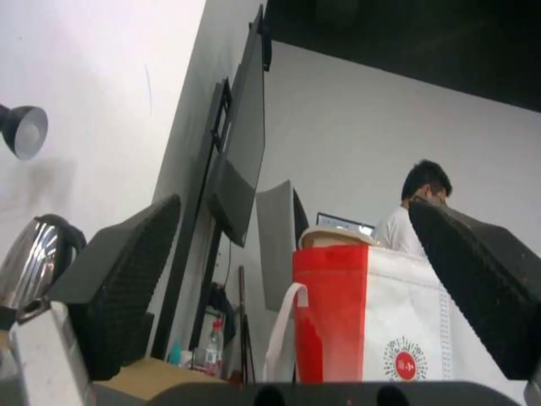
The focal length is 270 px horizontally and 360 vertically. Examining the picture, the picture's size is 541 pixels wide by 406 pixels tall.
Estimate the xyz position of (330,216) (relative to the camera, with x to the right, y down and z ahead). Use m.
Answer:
(0.602, 0.107, 2.816)

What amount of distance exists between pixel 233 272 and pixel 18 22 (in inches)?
86.62

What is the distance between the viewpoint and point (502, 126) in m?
3.25

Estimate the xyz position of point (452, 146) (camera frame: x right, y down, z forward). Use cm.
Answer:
(212.3, -49.2, 319.5)

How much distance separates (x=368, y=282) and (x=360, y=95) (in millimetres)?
3321

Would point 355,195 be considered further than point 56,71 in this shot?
Yes

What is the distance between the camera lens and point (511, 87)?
3.30m

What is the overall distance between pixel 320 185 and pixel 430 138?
139.3 centimetres

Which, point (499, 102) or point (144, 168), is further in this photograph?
point (499, 102)

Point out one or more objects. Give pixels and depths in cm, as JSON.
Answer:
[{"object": "red side panel", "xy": [329, 316], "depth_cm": 34.8}]

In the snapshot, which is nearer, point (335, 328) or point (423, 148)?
point (335, 328)

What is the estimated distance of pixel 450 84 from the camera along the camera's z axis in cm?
333.6

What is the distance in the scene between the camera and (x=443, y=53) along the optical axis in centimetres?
338.3

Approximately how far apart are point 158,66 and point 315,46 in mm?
2865

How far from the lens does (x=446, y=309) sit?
0.34 metres

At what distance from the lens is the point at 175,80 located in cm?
100.7

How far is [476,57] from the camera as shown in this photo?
10.997 feet

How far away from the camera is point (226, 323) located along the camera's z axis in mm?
1876
